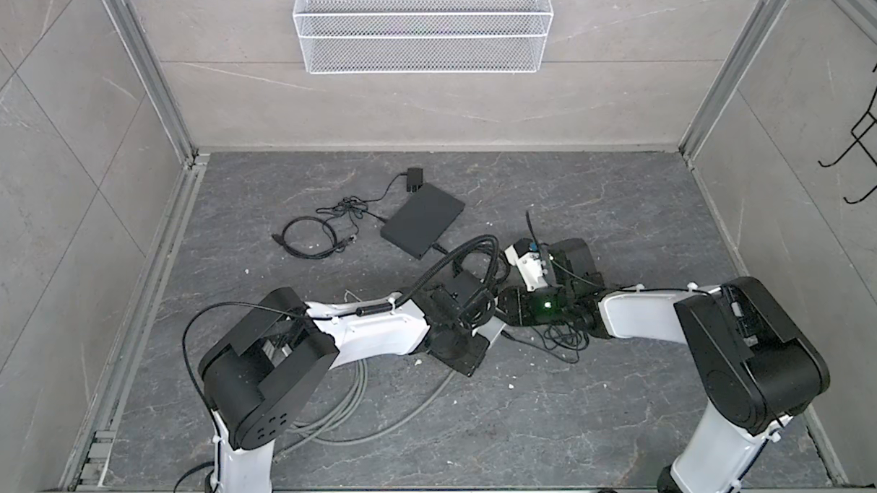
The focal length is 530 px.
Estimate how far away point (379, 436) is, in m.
0.83
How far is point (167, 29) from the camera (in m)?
1.03
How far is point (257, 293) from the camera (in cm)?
99.2
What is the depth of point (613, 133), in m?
1.24
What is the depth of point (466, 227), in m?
1.09
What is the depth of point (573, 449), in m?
0.82
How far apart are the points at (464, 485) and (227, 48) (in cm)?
90.3
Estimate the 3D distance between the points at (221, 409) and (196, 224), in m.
0.69
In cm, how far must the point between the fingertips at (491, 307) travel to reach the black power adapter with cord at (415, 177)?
35.4
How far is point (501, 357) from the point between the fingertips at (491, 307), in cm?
8.8
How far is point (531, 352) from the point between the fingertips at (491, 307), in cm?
10.2
